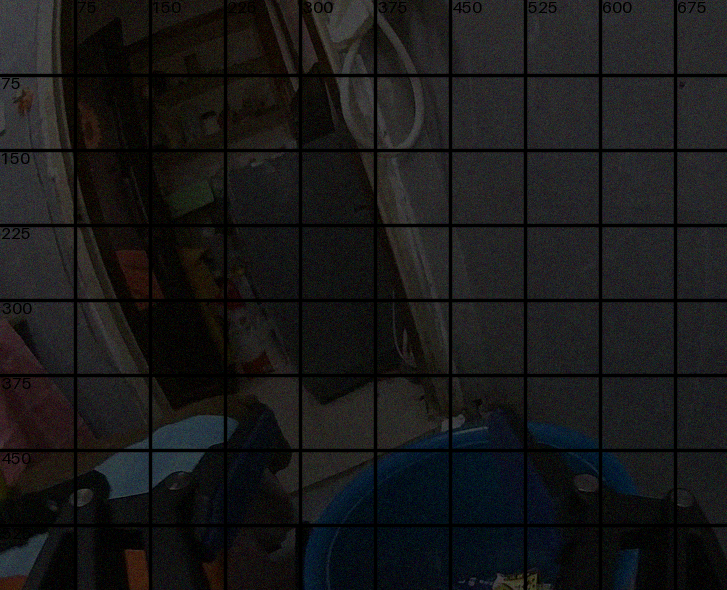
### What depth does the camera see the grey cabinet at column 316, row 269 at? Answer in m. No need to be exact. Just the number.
1.16

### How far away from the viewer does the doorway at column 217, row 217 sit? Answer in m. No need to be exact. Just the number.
1.61

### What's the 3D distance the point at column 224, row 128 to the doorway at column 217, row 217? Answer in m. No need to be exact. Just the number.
0.61

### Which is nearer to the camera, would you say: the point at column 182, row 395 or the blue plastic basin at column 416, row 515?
blue plastic basin at column 416, row 515

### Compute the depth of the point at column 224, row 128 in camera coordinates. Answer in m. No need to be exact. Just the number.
1.79

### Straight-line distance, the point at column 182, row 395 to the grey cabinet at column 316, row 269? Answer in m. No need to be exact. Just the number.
0.57

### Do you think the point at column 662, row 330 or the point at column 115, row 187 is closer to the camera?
point at column 662, row 330

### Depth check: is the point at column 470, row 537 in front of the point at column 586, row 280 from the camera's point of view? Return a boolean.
true

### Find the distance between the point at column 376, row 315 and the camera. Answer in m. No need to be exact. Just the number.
1.24

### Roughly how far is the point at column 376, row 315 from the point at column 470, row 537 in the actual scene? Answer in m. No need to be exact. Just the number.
0.92

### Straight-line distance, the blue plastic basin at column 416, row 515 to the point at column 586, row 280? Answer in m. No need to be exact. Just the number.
0.42

